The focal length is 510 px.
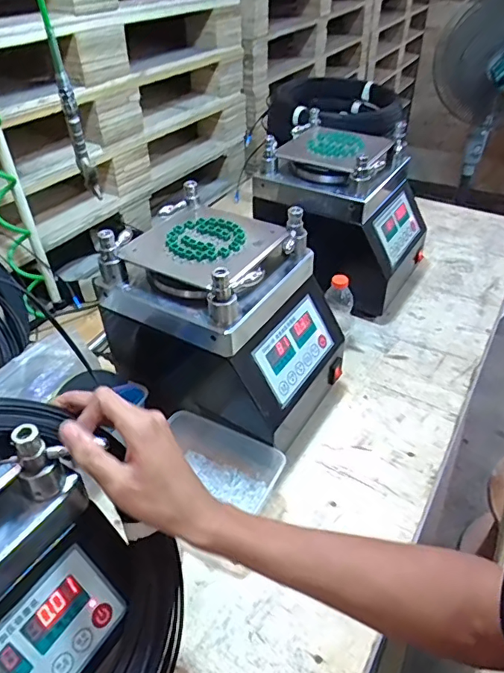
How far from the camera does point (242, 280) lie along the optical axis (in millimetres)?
589

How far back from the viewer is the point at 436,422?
2.556 ft

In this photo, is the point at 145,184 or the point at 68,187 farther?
the point at 145,184

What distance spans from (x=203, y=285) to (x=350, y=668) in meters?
0.44

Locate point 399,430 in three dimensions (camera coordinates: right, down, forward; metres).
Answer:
(0.225, 0.142, 0.770)

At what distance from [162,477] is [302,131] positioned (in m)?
0.82

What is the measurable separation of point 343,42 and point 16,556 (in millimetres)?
2212

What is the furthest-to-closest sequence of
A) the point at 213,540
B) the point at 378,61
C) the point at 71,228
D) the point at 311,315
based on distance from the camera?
the point at 378,61
the point at 71,228
the point at 311,315
the point at 213,540

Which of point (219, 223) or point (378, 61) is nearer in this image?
point (219, 223)

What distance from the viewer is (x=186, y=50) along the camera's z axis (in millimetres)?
1314

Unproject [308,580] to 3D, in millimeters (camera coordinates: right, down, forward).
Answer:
(45, 194, 403)

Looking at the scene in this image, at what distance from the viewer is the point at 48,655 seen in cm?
41.3

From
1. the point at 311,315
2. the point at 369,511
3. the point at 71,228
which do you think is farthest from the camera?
the point at 71,228

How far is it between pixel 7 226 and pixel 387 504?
75.8cm

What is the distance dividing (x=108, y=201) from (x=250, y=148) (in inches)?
20.90

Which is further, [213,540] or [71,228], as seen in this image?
[71,228]

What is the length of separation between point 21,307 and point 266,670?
64.2 centimetres

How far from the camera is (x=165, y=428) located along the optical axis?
16.26 inches

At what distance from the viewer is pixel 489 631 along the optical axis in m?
0.38

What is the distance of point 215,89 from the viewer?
1388mm

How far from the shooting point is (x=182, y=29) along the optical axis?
126.9 centimetres

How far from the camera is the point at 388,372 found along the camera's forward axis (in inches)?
34.04

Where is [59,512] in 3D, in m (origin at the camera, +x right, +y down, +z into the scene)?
(-0.165, 0.151, 0.433)
